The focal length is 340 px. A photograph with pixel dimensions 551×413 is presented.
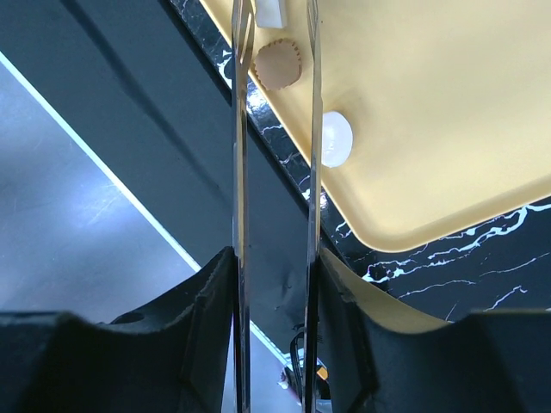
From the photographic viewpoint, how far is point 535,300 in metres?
0.30

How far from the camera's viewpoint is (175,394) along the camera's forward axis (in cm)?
6.6

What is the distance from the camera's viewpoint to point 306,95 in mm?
228

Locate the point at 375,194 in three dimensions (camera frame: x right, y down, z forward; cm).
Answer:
(7.5, -1.2, 26.3)

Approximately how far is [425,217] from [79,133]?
282 millimetres

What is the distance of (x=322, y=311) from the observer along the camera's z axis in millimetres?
120

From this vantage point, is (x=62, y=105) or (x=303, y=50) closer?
(x=303, y=50)

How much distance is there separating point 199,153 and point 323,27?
12.5cm

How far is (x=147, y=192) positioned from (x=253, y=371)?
0.26 m

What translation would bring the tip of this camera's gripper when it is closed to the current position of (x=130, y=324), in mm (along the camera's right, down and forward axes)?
(-28, 3, -83)

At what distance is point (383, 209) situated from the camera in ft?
0.88

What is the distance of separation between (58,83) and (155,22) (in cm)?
9.2

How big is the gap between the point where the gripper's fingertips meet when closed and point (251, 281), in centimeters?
18.8

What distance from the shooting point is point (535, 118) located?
0.22 meters

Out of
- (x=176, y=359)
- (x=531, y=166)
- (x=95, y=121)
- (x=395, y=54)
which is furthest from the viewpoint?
(x=95, y=121)

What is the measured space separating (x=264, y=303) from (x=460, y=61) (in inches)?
10.37

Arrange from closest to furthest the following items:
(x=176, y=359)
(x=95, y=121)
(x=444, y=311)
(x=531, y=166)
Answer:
(x=176, y=359), (x=531, y=166), (x=95, y=121), (x=444, y=311)

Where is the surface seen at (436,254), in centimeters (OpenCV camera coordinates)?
(13.5, 3.8, 28.9)

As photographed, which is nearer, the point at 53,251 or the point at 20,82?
the point at 20,82

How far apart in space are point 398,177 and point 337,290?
181 mm

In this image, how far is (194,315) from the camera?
77mm

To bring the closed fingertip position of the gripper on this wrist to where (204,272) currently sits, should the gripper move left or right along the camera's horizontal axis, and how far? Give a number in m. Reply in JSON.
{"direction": "left", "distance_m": 0.023}

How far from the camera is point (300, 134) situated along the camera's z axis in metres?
0.24

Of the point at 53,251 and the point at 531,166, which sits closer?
the point at 531,166

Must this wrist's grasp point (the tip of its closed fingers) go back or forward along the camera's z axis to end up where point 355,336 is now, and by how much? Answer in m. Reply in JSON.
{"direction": "back", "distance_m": 0.079}

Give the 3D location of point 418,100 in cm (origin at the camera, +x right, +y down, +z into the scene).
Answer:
(9.2, -7.3, 22.1)

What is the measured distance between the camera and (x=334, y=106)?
230 millimetres
